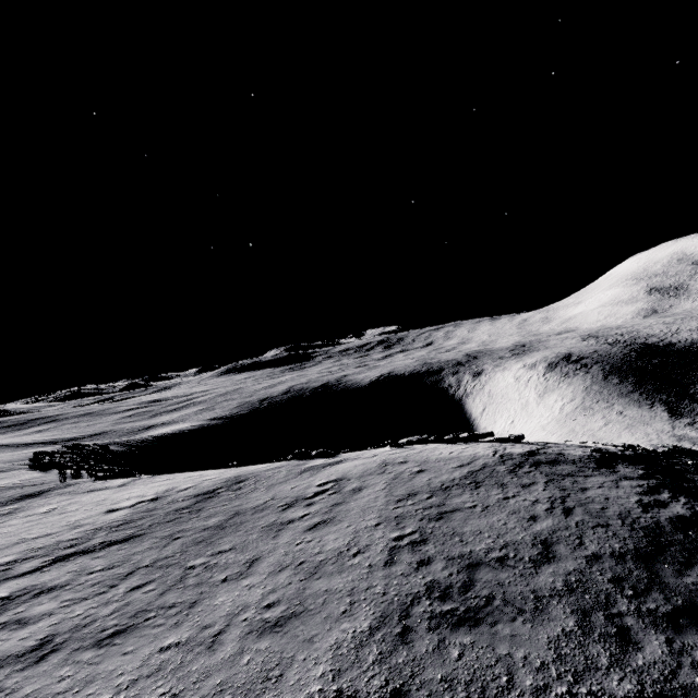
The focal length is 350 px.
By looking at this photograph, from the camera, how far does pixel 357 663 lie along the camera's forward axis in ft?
21.5

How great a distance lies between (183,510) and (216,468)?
6001cm

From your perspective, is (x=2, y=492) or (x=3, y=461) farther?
(x=3, y=461)

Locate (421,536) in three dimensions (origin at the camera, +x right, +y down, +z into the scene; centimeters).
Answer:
(217, 560, 1045)

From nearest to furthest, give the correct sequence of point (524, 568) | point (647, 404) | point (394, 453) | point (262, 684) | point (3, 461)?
point (262, 684)
point (524, 568)
point (394, 453)
point (3, 461)
point (647, 404)

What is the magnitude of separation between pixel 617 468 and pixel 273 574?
14.3 m

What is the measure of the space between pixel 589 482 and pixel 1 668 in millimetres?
17788

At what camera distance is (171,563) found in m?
11.1

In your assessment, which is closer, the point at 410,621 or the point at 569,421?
the point at 410,621

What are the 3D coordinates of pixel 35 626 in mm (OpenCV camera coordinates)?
(-8205, 7263, 9133)

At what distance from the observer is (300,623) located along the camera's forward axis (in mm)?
7750

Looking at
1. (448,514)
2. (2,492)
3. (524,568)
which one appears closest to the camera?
(524,568)

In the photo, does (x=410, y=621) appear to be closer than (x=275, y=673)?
No

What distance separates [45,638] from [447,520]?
11.1 meters

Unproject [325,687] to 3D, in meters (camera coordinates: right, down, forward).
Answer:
(-0.42, 6.00, 6.18)

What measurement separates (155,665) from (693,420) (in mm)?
62399

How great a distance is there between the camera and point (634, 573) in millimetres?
8117

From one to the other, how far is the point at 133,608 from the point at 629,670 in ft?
36.2

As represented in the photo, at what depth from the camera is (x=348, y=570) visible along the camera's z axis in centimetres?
928

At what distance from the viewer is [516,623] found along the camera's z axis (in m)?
7.09

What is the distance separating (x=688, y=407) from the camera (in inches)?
1950

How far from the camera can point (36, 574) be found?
11914mm

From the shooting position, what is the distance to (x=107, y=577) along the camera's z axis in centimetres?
1093
